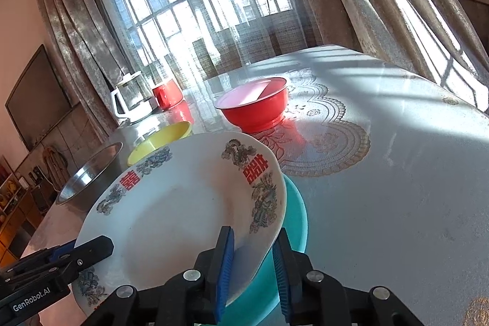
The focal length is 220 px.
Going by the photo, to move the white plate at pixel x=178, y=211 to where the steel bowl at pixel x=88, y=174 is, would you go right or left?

Left

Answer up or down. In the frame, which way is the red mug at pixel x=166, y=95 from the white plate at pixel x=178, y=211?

Up

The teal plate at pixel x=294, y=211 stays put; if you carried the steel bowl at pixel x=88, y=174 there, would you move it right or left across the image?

Right

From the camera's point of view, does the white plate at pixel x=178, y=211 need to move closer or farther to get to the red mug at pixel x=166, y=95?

Farther

